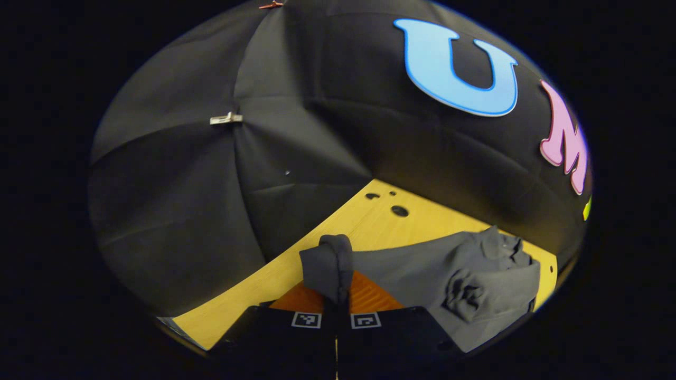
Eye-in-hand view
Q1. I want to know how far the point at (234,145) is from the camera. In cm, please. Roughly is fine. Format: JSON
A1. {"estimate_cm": 43}

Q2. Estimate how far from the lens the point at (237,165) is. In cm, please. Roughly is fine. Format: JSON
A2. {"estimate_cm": 46}

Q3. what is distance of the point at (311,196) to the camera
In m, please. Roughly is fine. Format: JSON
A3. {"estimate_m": 0.59}

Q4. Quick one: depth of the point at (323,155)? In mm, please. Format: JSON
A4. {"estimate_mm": 523}

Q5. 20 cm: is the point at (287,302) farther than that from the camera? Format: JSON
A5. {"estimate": false}

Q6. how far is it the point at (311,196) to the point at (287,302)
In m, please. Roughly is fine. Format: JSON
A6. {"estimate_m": 0.51}

